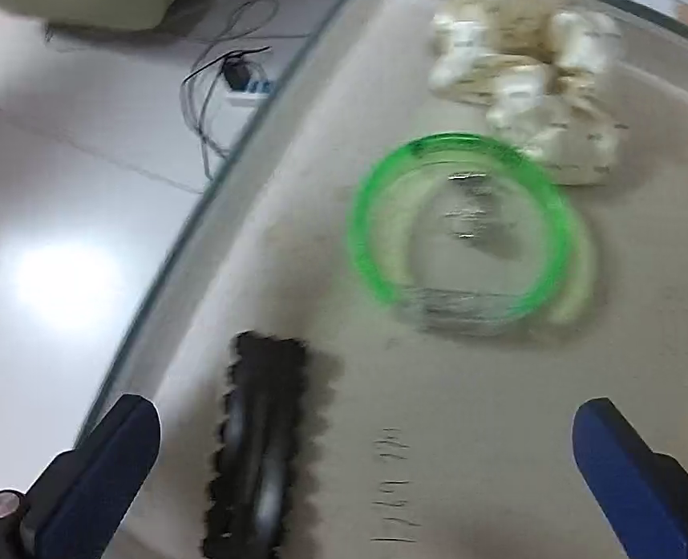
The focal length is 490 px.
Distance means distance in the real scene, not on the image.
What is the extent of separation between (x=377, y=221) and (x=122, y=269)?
2.583 feet

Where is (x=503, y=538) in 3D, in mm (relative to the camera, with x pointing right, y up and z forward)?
(51, -86, 141)

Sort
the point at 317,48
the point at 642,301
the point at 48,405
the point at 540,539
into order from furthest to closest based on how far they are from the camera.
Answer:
the point at 48,405 → the point at 317,48 → the point at 642,301 → the point at 540,539

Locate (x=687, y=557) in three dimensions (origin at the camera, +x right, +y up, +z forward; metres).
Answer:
(0.053, -0.045, 0.054)

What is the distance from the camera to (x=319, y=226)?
0.187 m

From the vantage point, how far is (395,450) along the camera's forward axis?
0.155 m

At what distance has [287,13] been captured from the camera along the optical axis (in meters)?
0.987

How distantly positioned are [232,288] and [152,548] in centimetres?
10.5

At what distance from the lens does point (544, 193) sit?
0.557 feet

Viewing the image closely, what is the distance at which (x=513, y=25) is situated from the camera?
0.175m

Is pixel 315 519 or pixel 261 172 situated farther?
pixel 261 172

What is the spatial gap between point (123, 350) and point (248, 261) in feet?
0.197

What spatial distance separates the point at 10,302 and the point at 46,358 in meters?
0.170

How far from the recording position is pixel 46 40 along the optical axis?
1.116 meters

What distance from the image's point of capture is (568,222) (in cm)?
16.3

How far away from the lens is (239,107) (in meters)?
0.913

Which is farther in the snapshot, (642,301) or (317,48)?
(317,48)

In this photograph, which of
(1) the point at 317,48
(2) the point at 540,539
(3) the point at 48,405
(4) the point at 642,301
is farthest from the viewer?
(3) the point at 48,405

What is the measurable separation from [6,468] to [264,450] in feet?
3.077

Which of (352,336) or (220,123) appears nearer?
(352,336)

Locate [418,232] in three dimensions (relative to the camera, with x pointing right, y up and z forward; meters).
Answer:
(0.027, 0.017, 0.178)

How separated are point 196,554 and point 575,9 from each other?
25.5 centimetres

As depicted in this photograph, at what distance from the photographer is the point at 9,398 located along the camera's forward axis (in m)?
0.801
